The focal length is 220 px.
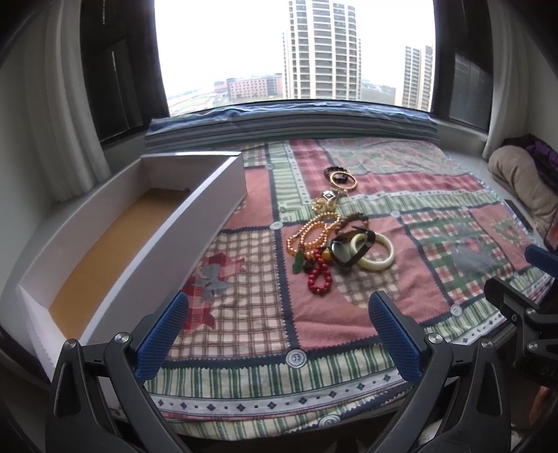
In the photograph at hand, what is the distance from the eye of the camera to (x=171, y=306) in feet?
0.288

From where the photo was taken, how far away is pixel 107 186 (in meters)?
0.387

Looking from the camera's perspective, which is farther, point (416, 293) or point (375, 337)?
point (416, 293)

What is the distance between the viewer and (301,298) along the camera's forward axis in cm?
28.0

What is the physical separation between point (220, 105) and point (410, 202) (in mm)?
786

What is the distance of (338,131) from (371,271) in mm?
579

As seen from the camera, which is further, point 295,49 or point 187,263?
point 295,49

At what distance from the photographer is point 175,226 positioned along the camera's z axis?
0.265m

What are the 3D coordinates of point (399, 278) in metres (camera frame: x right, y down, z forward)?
(0.188, 0.073, 0.288)

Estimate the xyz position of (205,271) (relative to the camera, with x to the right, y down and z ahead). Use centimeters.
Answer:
(-11.1, 6.3, 31.8)

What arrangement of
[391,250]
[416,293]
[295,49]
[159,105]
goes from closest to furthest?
[416,293] < [391,250] < [295,49] < [159,105]

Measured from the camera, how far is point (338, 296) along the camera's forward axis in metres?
0.278

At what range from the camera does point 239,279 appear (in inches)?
11.94

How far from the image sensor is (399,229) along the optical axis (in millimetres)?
362

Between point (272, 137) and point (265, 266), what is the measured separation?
52.9cm

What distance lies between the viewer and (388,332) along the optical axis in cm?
8.2

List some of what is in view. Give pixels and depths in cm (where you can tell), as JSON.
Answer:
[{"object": "gold bangle", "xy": [344, 179]}, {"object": "amber bead necklace", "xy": [314, 228]}, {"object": "long white box", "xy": [195, 223], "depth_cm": 31.0}, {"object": "red bead bracelet", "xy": [318, 275]}, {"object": "pale jade bangle", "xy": [377, 251]}, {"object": "dark bangle", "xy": [344, 249]}]

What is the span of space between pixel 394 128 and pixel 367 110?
0.134 m
